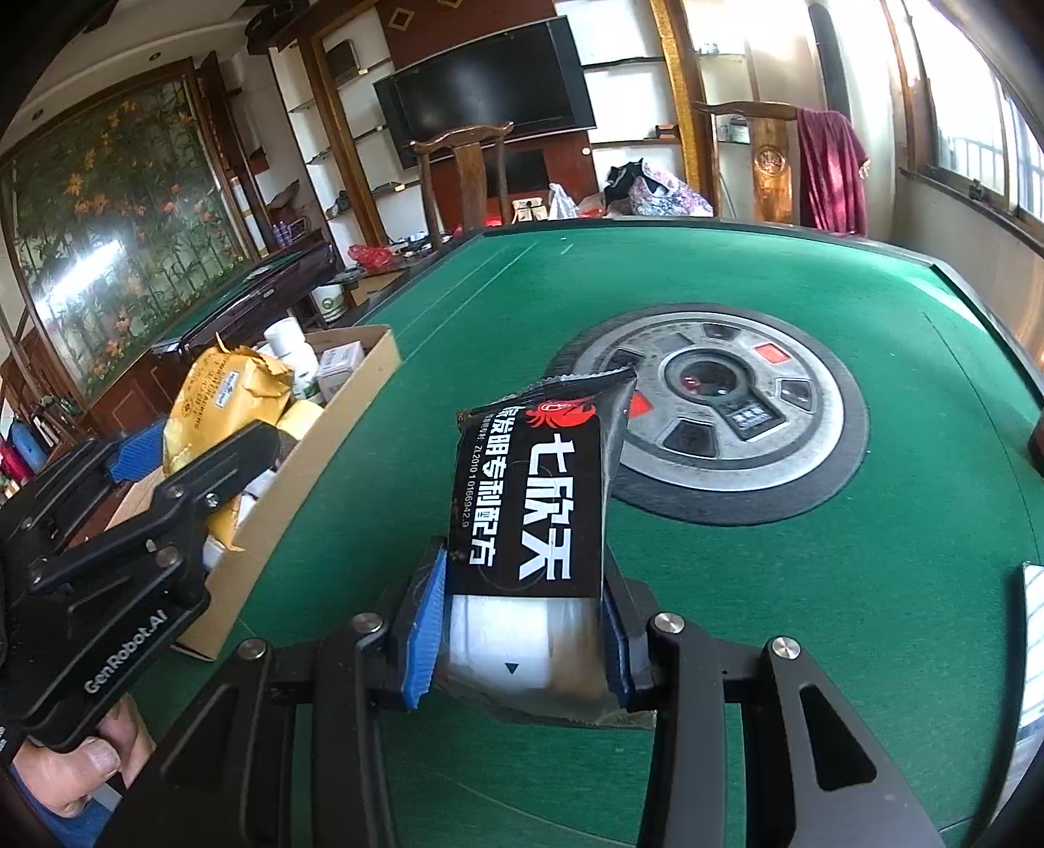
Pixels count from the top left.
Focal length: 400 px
Query: For a robot that picked up the shallow cardboard box at (259, 534), which way would it carry it to reach the black snack packet at (538, 454), left or right in the frame?
Result: Right.
Query: in terms of distance from the camera, is the black snack packet at (538, 454) farther or closer than the shallow cardboard box at (259, 534)?
Result: Closer.
Query: In this gripper camera view, is the black snack packet at (538, 454) narrow enough to fit between fingers that open to 32 millimetres?
Result: No.
